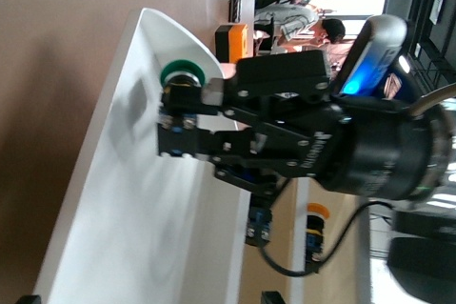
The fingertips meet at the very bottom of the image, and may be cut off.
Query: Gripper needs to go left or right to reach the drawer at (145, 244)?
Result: left
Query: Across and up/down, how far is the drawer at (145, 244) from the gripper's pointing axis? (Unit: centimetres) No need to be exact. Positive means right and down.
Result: (-2, 3)
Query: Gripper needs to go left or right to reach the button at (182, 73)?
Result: right
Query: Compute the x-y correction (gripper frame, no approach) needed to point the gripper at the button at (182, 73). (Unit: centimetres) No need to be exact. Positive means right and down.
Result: (1, -12)
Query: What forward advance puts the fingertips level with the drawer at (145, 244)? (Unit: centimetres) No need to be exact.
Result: 18
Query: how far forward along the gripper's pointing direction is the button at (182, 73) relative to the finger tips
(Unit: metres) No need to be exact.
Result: 0.14
